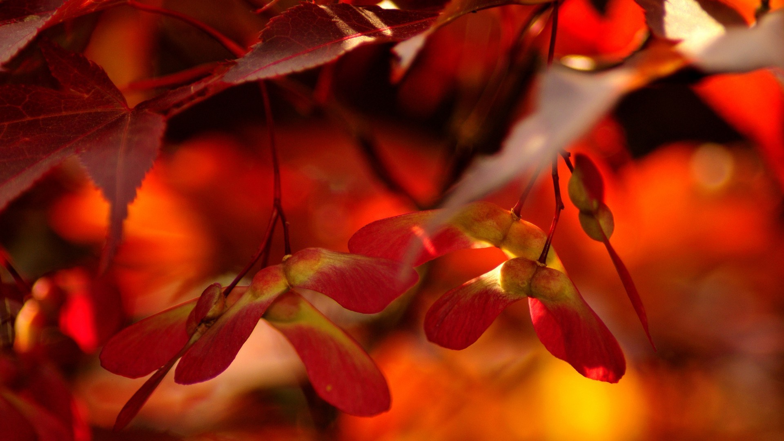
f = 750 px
Question: Give the true size of the red petal-like wing seen at (437, 243) along its longest axis. (in cm)
Answer: That's around 1.9 cm.

